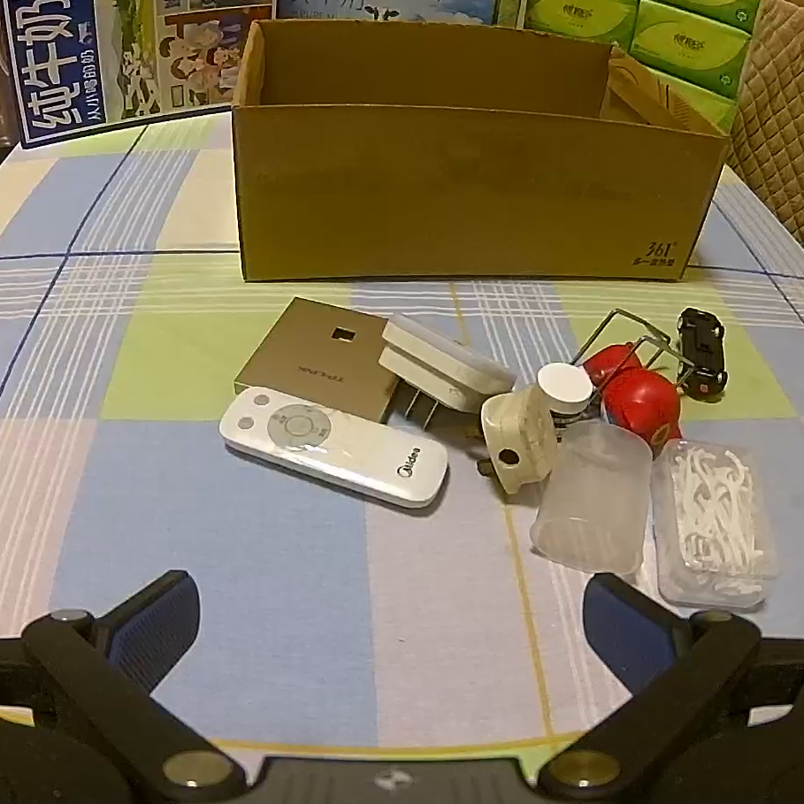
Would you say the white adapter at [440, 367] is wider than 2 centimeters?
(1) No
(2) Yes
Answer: (2) Yes
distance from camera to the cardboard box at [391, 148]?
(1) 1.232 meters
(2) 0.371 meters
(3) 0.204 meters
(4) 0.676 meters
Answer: (2) 0.371 meters
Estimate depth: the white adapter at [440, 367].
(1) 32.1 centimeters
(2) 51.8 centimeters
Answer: (1) 32.1 centimeters
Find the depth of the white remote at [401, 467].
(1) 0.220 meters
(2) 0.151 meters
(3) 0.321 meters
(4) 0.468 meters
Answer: (3) 0.321 meters
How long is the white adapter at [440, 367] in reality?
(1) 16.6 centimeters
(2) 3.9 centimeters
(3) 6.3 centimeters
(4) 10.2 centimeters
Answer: (3) 6.3 centimeters
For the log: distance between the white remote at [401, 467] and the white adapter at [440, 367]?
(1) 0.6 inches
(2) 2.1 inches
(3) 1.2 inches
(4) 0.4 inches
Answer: (2) 2.1 inches
